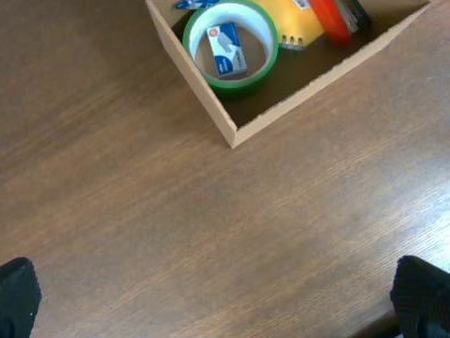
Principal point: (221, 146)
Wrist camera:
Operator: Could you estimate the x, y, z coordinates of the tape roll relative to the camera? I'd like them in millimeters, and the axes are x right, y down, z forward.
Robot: (17, -132, 357)
